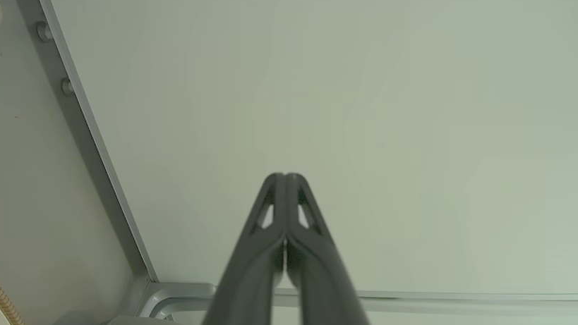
Measure how far the spot at pixel (255, 163) and the spot at pixel (47, 48) are from each other. In centimeters, please.
=> 46.0 cm
Let me know the depth of the spot at pixel (178, 229). In centimeters, please.
=> 79.1 cm
How far off is the spot at pixel (373, 199) from whoever took this picture in centimeters?
=> 71.2 cm
